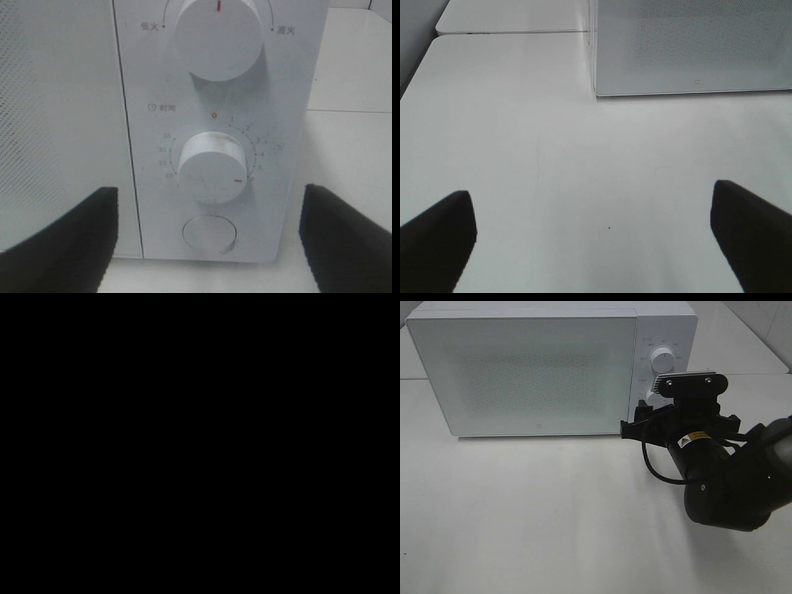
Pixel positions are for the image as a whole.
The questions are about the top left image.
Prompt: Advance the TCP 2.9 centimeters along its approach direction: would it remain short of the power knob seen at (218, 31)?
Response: yes

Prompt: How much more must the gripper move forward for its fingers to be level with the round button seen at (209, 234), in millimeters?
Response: 81 millimeters

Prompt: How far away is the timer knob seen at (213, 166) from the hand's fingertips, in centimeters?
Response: 5.2 centimeters

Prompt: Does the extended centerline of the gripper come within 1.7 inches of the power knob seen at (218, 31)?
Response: no

